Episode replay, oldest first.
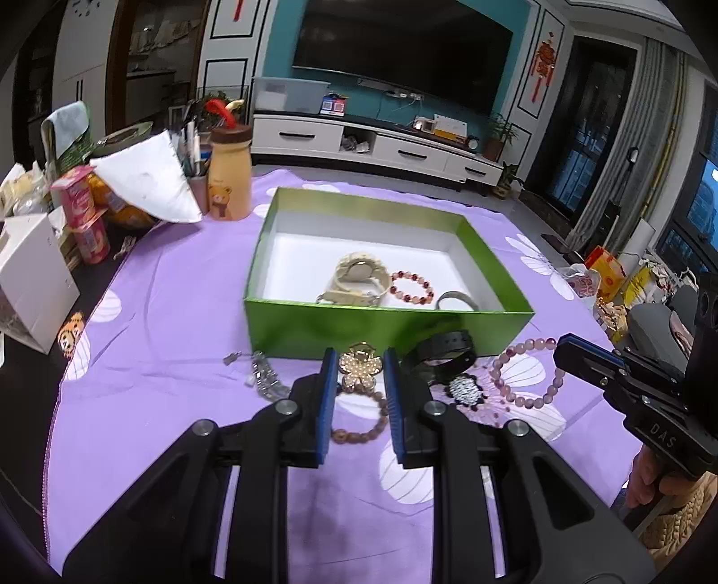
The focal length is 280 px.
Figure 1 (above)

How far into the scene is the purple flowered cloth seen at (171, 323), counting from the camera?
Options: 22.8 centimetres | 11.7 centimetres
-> 22.8 centimetres
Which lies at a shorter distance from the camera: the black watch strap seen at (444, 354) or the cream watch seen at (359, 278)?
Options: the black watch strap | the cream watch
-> the black watch strap
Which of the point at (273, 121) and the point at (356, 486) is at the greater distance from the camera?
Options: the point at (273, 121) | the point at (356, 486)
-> the point at (273, 121)
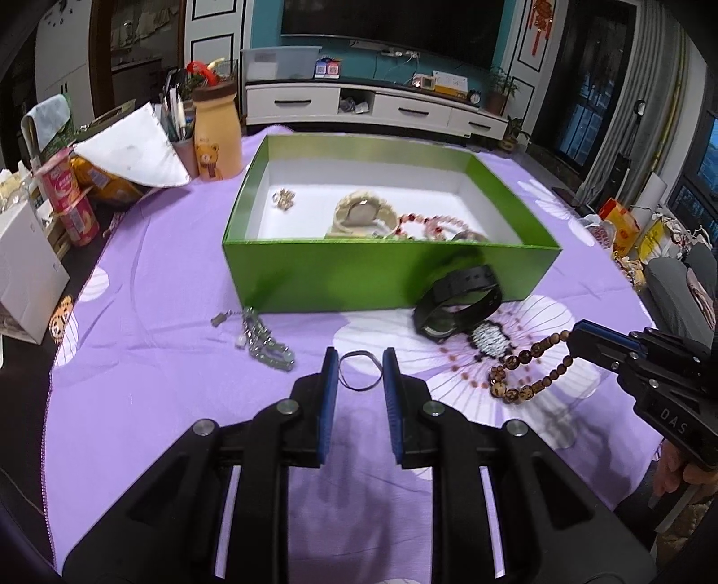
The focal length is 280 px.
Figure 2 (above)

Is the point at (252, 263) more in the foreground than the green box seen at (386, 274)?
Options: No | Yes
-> Yes
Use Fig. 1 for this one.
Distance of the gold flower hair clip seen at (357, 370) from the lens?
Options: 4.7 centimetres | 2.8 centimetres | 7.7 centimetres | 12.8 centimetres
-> 12.8 centimetres
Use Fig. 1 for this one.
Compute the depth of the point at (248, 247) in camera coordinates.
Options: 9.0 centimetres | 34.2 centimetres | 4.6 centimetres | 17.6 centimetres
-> 34.2 centimetres
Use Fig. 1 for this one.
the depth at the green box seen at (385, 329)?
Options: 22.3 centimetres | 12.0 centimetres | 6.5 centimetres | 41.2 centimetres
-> 22.3 centimetres
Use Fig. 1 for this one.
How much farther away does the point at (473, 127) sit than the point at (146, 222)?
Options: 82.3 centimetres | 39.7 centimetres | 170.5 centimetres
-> 170.5 centimetres
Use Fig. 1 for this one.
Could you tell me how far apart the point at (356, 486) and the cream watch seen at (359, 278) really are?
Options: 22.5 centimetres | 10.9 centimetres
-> 22.5 centimetres
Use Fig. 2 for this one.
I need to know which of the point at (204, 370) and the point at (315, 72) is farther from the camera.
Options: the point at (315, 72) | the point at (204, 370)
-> the point at (315, 72)
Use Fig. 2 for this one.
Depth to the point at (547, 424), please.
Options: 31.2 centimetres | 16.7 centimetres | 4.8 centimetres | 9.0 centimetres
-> 16.7 centimetres
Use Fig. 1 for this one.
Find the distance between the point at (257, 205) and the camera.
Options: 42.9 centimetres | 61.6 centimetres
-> 42.9 centimetres
